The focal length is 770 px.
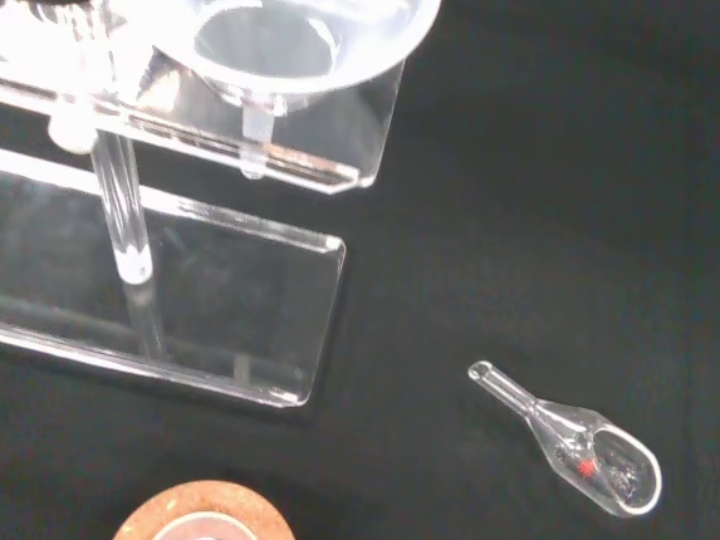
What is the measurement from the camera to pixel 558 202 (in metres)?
0.455

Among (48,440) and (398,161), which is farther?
(398,161)

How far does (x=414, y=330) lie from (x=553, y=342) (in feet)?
0.252

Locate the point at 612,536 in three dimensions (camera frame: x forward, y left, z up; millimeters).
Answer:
(370, -122, -129)

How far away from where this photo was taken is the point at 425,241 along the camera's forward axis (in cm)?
42.9

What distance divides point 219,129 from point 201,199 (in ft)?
0.645

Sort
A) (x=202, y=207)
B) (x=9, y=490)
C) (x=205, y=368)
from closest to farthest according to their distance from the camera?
1. (x=9, y=490)
2. (x=205, y=368)
3. (x=202, y=207)

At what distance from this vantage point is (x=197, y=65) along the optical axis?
0.746ft

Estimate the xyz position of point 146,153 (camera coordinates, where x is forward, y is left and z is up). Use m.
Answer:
(0.425, 0.117, 0.064)

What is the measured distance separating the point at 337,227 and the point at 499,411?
0.430ft

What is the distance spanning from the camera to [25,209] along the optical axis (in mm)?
399

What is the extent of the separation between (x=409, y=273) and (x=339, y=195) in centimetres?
6.0

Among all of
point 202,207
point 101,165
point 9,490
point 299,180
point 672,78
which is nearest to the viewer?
point 299,180

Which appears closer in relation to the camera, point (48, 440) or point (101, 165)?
point (101, 165)

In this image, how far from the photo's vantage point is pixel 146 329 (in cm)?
38.0

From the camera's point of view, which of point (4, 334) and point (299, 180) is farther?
point (4, 334)

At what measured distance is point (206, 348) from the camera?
381 millimetres

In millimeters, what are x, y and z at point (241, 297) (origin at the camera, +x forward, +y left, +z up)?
(396, 61, -14)

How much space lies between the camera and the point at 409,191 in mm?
442

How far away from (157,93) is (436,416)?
22.3cm

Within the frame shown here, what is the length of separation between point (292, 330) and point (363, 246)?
6.4 cm

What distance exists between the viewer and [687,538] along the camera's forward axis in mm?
376

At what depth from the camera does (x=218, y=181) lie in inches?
16.71
